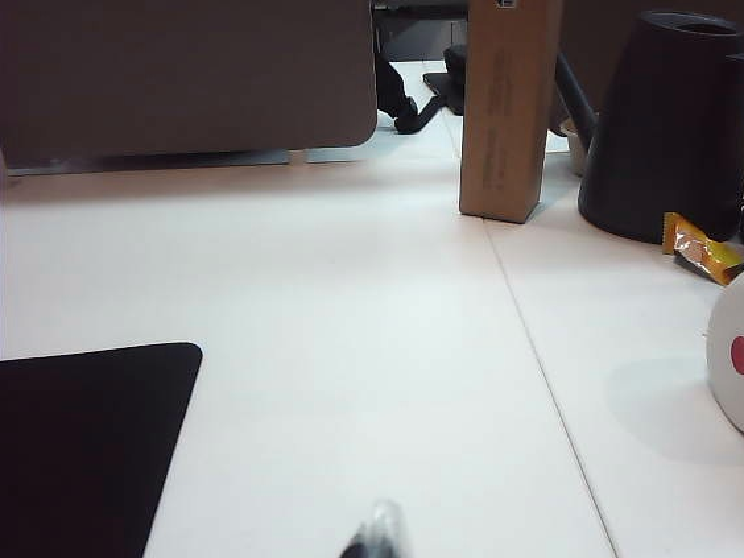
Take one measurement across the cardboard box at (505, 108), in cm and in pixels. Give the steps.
Actual span ≈ 7.2 cm
Opposite edges: (465, 106), (547, 112)
Apparent span = √((547 - 465)² + (112 - 106)²) = 82 px
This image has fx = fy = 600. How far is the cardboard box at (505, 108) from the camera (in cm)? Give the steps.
Distance from the camera = focal length × actual span / apparent span = 600 × 7.2 / 82 = 52.7 cm
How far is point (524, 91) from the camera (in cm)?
51.6
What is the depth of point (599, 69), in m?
0.709
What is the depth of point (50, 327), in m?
0.426
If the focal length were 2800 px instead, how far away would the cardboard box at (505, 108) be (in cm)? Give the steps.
Distance from the camera = focal length × actual span / apparent span = 2800 × 7.2 / 82 = 245.9 cm
